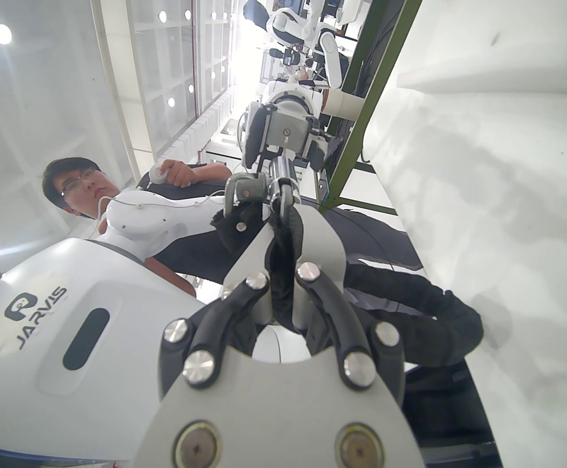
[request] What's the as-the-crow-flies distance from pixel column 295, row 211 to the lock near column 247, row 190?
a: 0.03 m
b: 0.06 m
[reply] a
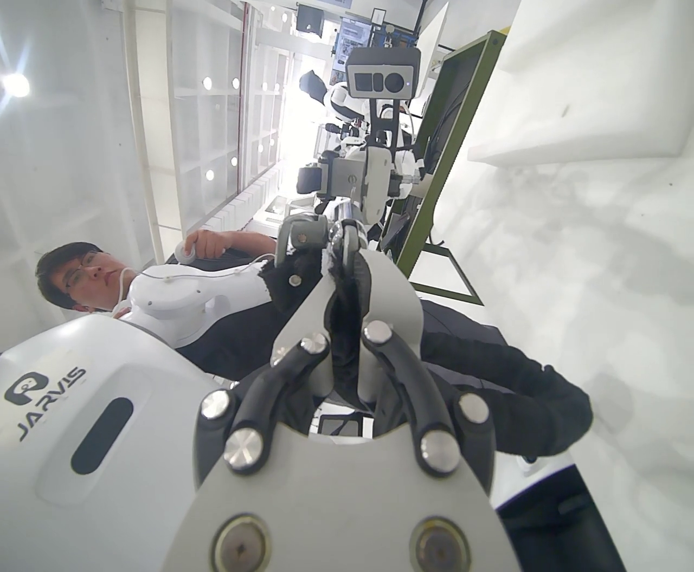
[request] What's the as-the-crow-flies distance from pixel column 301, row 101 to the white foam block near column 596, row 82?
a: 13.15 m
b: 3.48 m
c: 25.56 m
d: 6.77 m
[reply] d
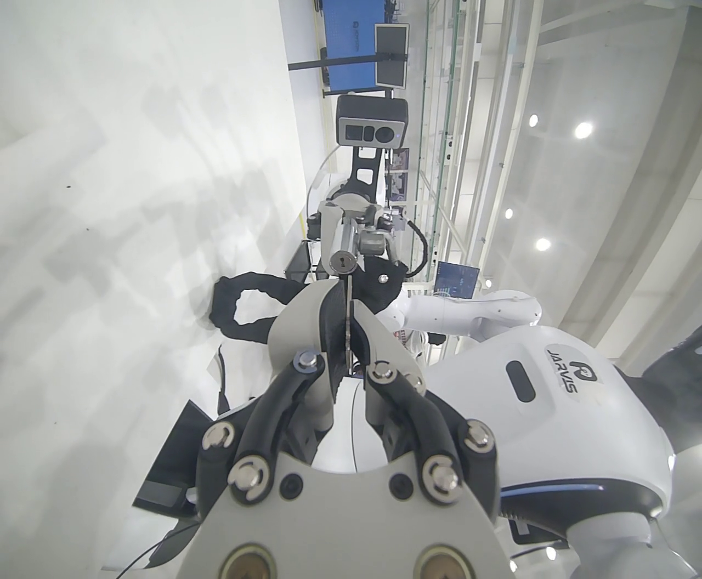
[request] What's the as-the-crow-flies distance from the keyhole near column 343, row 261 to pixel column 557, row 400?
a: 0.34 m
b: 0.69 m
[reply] a
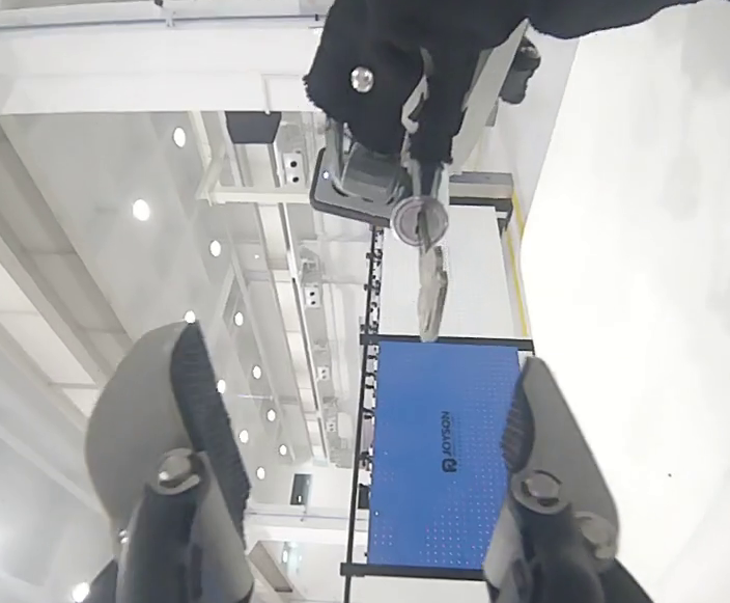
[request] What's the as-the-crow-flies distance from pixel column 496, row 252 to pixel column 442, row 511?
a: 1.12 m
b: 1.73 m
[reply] b
